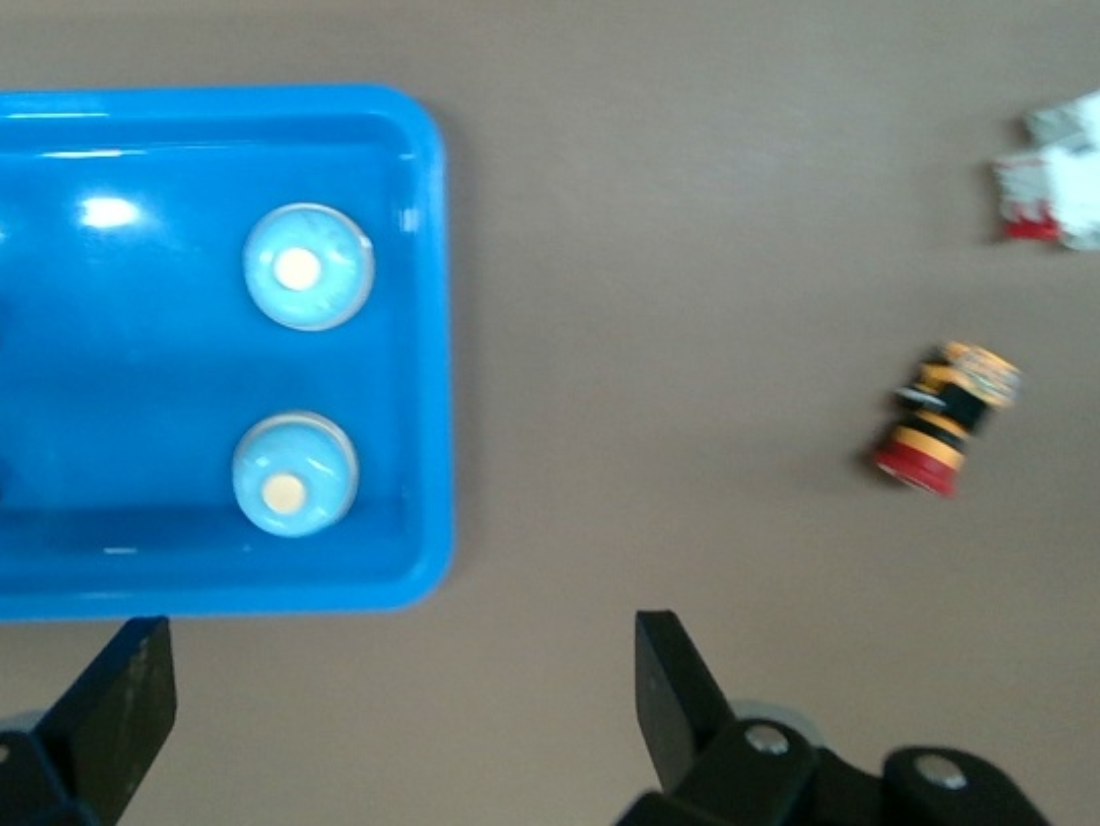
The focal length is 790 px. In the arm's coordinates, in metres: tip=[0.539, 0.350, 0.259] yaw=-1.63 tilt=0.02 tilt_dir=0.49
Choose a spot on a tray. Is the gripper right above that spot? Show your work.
Tray: at (435, 362)
Going straight down, the gripper lands at: (434, 416)
Offset right in the picture ≈ 0.000 m
Offset up in the picture ≈ 0.027 m
Picture right, in the arm's axes = (cos(yaw), sin(yaw)) = (cos(-1.63), sin(-1.63)) = (-0.059, -0.998)
Picture up, in the arm's axes = (-sin(yaw), cos(yaw)) = (0.998, -0.059)
Move = offset right · picture right + offset up · picture up = 0.000 · (-0.059, -0.998) + 0.027 · (0.998, -0.059) = (0.027, -0.002) m
New position = tip + move = (0.539, 0.350) + (0.027, -0.002) = (0.566, 0.348) m
Length of the move = √(0.027² + (-0.002)²) = 0.027 m
Lined up (within 0.02 m)? 0.027 ≥ 0.02, so no
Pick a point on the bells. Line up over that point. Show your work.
Bells: at (311, 266)
Going straight down, the gripper lands at: (434, 416)
Offset right in the picture ≈ -0.057 m
Offset up in the picture ≈ 0.075 m
Picture right, in the arm's axes = (cos(yaw), sin(yaw)) = (cos(-1.63), sin(-1.63)) = (-0.059, -0.998)
Picture up, in the arm's axes = (-sin(yaw), cos(yaw)) = (0.998, -0.059)
Move = offset right · picture right + offset up · picture up = -0.057 · (-0.059, -0.998) + 0.075 · (0.998, -0.059) = (0.078, 0.052) m
New position = tip + move = (0.539, 0.350) + (0.078, 0.052) = (0.617, 0.402) m
Length of the move = √(0.078² + 0.052²) = 0.094 m
Lined up already (within 0.02 m)? 0.094 ≥ 0.02, so no
